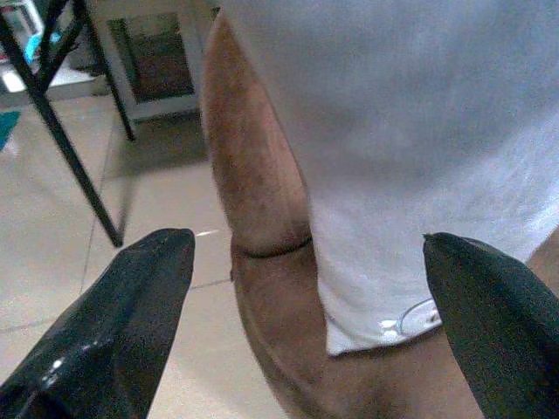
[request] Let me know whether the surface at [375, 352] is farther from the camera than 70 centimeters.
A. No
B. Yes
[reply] A.
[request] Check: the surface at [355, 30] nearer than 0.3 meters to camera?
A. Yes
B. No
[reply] A.
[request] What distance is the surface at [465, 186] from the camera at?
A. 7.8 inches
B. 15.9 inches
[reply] A.
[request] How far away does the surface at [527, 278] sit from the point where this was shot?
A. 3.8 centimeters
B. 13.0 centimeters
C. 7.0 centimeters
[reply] C.
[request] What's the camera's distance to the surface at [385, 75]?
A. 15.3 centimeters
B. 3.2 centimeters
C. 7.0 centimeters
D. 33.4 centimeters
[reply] A.
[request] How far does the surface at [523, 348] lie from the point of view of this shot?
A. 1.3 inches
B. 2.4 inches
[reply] B.
